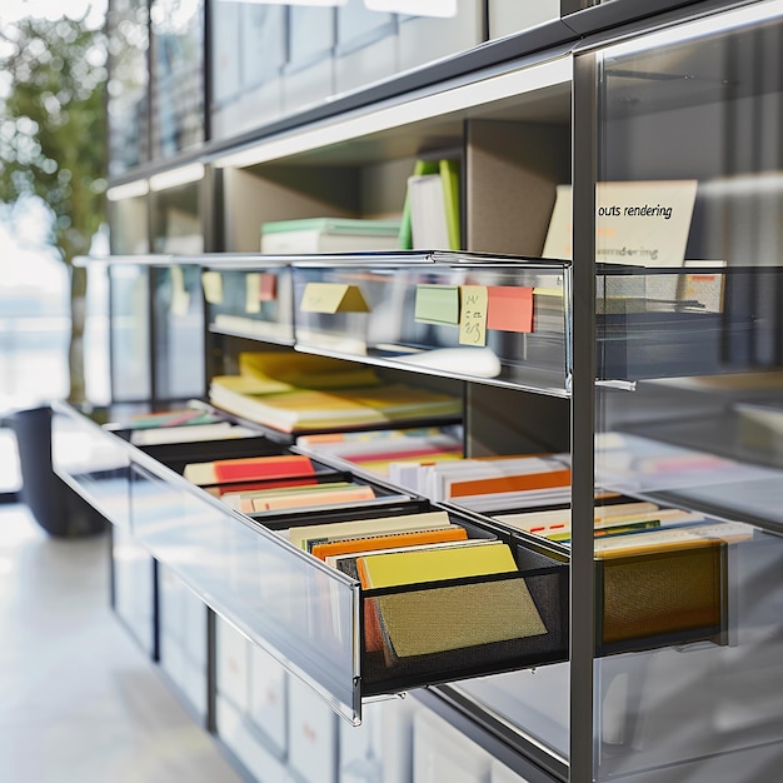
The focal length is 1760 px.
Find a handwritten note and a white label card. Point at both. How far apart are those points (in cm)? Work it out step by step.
Handwritten note: at (473, 315), depth ≈ 237.4 cm
White label card: at (631, 223), depth ≈ 211.1 cm
Offset in the image plane ≈ 20.3 cm
Depth offset = 237.4 - 211.1 = 26.3 cm
Straight-line distance = √(offset in the image plane² + depth offset²) = √(20.3² + 26.3²) = 33.2 cm
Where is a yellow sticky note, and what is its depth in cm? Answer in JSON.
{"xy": [333, 298], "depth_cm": 276.5}
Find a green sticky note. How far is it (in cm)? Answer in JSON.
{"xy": [437, 304], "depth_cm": 247.1}
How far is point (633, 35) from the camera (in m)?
2.057
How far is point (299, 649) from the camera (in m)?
2.272
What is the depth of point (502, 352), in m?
2.315
